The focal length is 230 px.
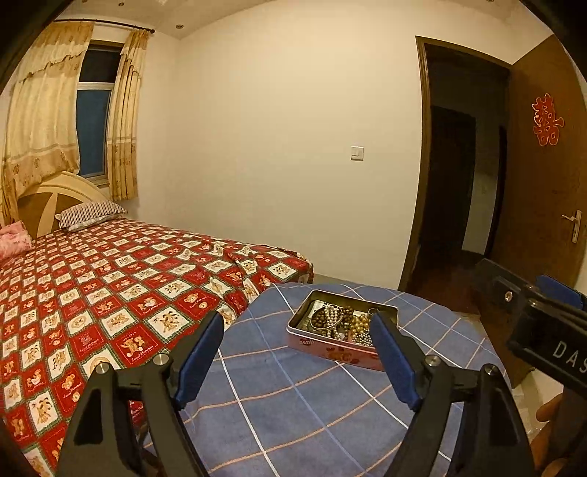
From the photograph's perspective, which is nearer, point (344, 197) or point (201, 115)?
point (344, 197)

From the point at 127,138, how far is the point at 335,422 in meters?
2.407

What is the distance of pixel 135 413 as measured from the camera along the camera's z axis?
21.0cm

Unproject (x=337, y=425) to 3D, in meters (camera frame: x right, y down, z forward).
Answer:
(0.057, 0.236, 0.238)

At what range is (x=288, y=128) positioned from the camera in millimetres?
1506

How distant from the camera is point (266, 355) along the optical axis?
0.364m

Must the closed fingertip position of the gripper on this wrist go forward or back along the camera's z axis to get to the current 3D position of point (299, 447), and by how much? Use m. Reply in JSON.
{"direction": "forward", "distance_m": 0.074}

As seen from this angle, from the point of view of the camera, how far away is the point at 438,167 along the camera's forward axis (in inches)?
94.89

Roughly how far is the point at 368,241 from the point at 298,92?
1.235 meters

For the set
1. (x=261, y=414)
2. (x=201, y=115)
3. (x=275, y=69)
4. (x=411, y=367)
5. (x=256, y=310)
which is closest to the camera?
(x=411, y=367)

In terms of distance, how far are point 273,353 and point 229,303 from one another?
18.6 centimetres

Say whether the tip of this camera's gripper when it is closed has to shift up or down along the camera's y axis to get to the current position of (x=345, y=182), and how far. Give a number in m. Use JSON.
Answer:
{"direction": "up", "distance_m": 0.519}

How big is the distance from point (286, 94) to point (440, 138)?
7.166ft

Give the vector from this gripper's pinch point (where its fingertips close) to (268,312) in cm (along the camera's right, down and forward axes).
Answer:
(-5.8, 9.4, 34.0)

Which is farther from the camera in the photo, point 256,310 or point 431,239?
point 431,239

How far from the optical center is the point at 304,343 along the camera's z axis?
375 millimetres

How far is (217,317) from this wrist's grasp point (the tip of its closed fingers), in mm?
46

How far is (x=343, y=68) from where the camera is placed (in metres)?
1.193

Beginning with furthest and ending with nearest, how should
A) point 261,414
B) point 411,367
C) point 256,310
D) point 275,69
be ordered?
point 275,69 > point 256,310 > point 261,414 > point 411,367

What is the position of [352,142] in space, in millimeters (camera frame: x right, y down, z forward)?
(389, -749, 1376)

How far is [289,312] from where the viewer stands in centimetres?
48.6

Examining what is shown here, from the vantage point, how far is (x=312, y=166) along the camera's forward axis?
1537 millimetres

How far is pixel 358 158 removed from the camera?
4.584 feet

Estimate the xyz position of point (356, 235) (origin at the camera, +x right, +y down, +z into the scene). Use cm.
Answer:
(43.1, -12.2, 157.3)

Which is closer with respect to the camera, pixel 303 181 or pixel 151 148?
pixel 303 181

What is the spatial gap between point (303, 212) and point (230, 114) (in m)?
1.093

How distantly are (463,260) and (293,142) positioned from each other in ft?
9.362
